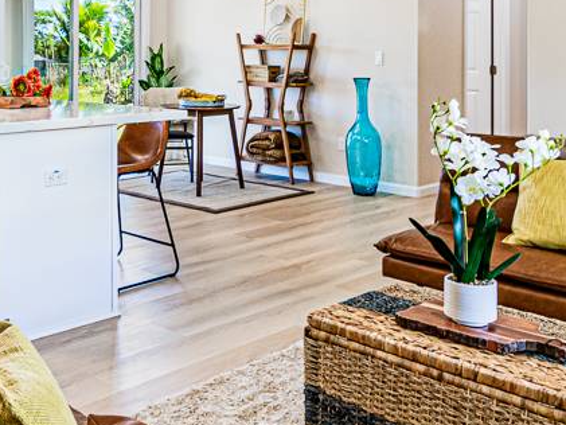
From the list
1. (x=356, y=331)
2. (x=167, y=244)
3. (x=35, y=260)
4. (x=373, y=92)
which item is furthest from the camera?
(x=373, y=92)

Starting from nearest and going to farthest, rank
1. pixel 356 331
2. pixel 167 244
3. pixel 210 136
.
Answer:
pixel 356 331, pixel 167 244, pixel 210 136

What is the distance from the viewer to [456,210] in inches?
79.9

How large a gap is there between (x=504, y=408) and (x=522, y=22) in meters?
6.68

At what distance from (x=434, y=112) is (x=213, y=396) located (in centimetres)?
126

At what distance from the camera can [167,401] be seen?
265 cm

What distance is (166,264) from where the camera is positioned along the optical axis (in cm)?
428

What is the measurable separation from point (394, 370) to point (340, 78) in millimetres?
5211

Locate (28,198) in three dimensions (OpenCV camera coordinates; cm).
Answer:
(-104, -6, 300)

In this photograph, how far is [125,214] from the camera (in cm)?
555

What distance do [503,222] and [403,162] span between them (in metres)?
3.17

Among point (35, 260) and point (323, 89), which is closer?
point (35, 260)

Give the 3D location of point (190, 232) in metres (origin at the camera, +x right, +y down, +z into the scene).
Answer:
(-0.63, 0.12, 5.09)

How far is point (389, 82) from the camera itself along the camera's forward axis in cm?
664

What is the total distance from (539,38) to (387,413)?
442 centimetres

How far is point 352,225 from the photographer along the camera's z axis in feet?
18.0

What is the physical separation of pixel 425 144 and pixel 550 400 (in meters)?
4.93

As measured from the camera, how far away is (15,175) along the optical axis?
2.93 meters

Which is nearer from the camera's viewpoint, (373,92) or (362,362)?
(362,362)

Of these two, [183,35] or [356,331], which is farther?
[183,35]

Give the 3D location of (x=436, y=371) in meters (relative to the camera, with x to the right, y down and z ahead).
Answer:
(0.35, 0.37, 1.97)

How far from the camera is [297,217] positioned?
5667 millimetres

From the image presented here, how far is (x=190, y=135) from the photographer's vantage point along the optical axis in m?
6.73
